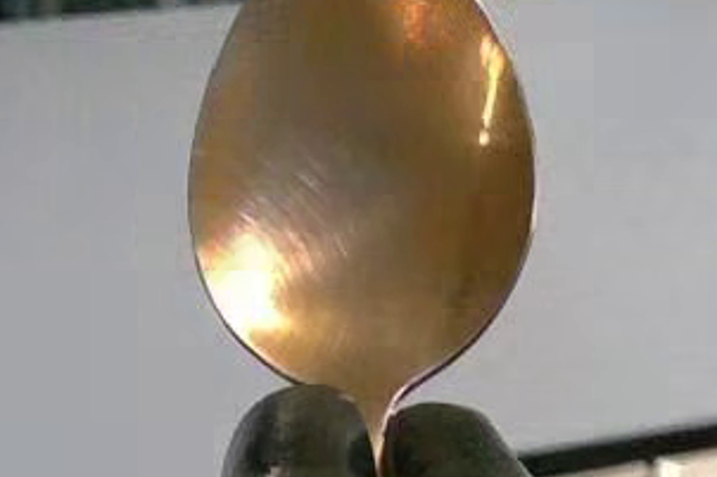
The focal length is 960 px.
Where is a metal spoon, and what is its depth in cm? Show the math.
Pixel: (362, 164)
Endpoints: (235, 333), (480, 12)
Size in pixels = √((480 - 235)² + (333 - 12)²) = 404 px
Real size ≈ 5.0 cm
Distance = focal length × real size / size in pixels = 960 × 5.0 / 404 = 11.9 cm
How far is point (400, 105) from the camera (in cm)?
11.9
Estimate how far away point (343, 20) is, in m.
0.118
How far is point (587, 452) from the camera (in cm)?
29.4
